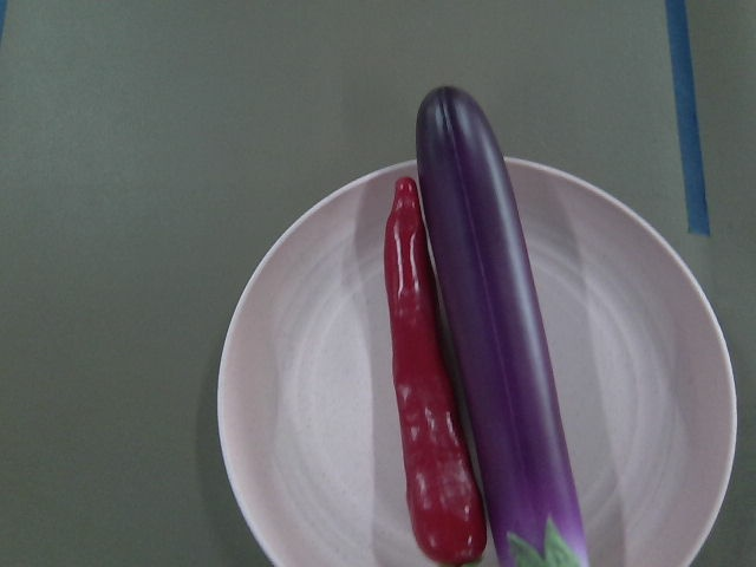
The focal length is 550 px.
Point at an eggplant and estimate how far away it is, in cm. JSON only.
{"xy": [484, 272], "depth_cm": 22.5}
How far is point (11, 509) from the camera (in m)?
0.275
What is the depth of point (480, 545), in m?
0.227
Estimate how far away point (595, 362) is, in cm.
25.4
